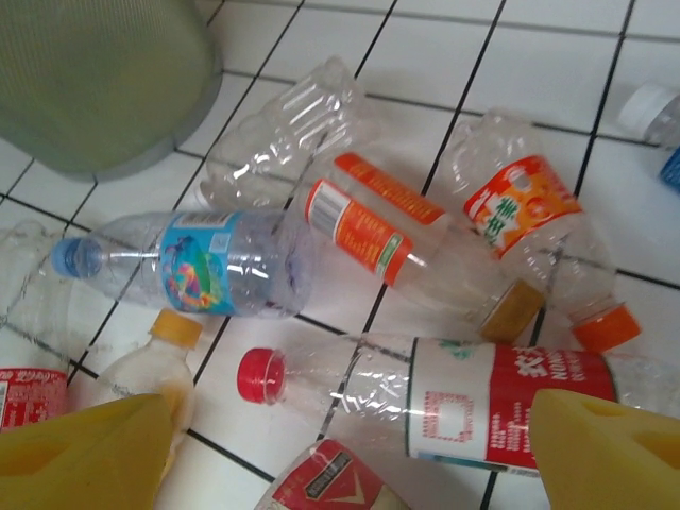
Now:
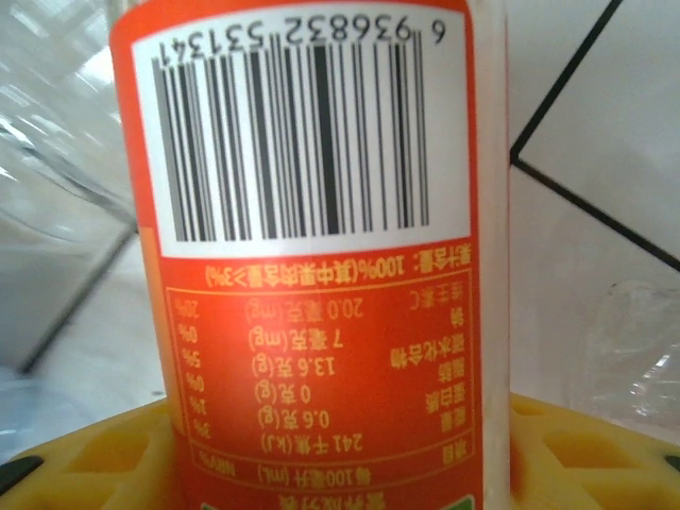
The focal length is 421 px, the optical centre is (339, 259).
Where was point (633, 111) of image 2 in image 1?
[508, 77]
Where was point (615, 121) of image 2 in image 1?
[501, 83]
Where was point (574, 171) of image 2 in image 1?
[488, 107]
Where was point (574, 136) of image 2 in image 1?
[484, 94]
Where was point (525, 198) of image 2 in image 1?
[469, 123]
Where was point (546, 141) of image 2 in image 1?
[472, 100]
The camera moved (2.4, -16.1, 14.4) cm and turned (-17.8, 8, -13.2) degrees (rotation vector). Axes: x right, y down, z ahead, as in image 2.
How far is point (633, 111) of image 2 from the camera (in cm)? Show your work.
In image 1: (508, 77)
Lens distortion: small
Without the rotation = (508, 77) rotated by (17.8, -8, 13.2) degrees = (525, -43)
Shift in y = -43 − 111 = -154 px
Pixels from centre = -43 − 259 = -302 px
Depth = (focal length × move down − pixels from centre × move ahead) ÷ shift = (421 × (-16.1) − (-302) × 14.4) ÷ (-154) = (-6778.1 − (-4348.8)) ÷ (-154) = -2429.3 ÷ (-154) = 15.8 cm
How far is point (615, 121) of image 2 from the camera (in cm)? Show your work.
In image 1: (501, 83)
Lens distortion: small
Without the rotation = (501, 83) rotated by (17.8, -8, 13.2) degrees = (516, -38)
Shift in y = -38 − 121 = -159 px
Pixels from centre = -38 − 259 = -297 px
Depth = (focal length × move down − pixels from centre × move ahead) ÷ shift = (421 × (-16.1) − (-297) × 14.4) ÷ (-159) = (-6778.1 − (-4276.8)) ÷ (-159) = -2501.3 ÷ (-159) = 15.7 cm
